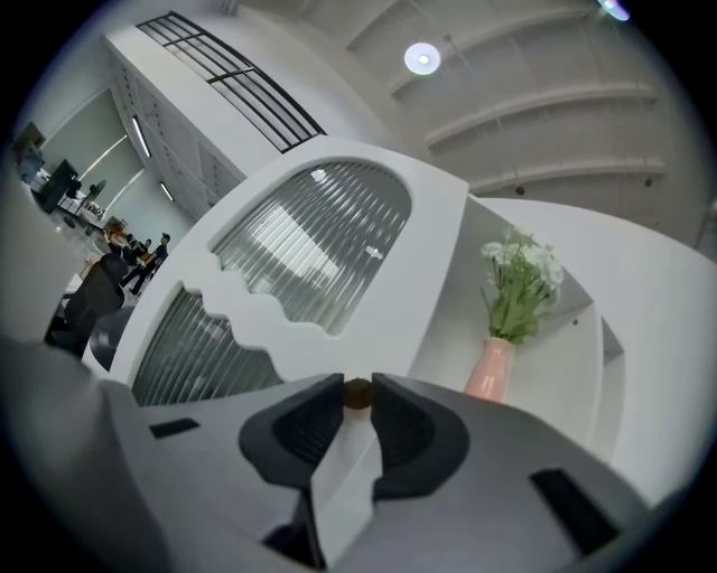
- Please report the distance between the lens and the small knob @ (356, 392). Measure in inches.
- Its depth is about 4.0 inches.
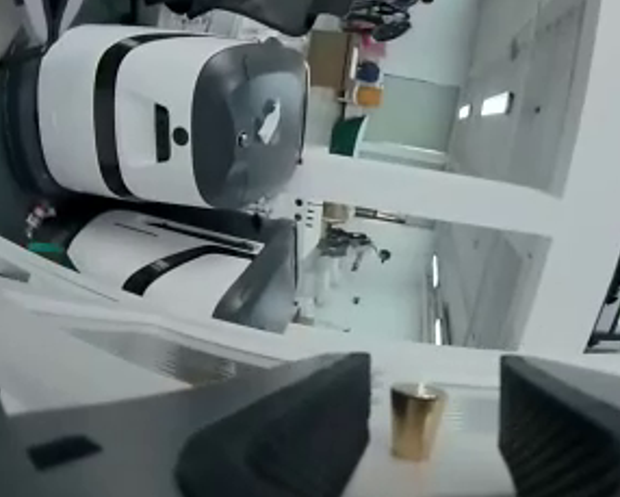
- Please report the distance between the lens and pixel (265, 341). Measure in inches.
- Its depth is about 15.1 inches.
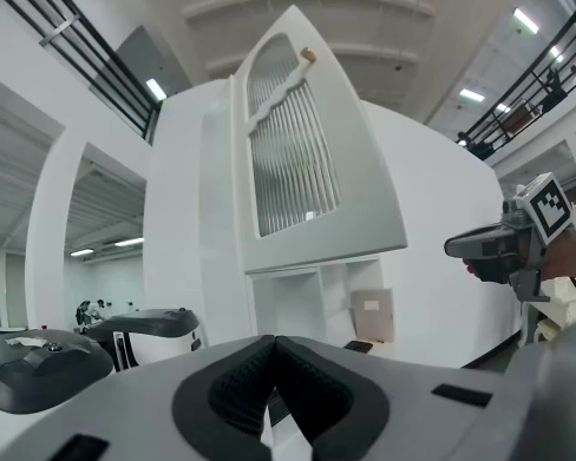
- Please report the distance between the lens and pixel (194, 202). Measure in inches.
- Its depth is about 55.6 inches.
